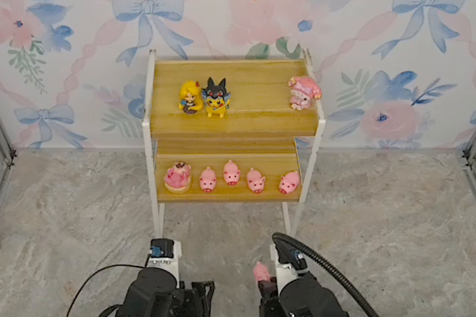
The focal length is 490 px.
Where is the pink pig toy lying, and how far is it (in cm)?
(255, 182), 93.0 cm
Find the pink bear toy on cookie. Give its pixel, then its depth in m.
(178, 177), 0.927 m
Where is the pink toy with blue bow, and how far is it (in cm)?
(304, 90), 78.8 cm
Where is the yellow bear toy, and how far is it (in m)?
(191, 97), 0.802 m
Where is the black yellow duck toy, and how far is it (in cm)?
(216, 97), 77.9 cm
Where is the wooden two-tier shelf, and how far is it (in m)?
(241, 131), 0.803 m
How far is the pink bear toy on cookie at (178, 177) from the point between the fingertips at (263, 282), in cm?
25.5
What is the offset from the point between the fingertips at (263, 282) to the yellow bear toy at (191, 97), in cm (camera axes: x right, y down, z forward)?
-12.3, -31.2, -4.5
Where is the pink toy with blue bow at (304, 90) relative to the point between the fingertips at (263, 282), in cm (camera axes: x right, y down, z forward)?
5.9, -32.0, -5.9
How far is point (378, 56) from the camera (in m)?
1.07
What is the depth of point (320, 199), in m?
1.14
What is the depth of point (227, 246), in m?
1.05
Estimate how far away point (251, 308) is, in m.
0.97
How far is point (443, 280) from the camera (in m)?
1.01
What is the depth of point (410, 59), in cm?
106.6
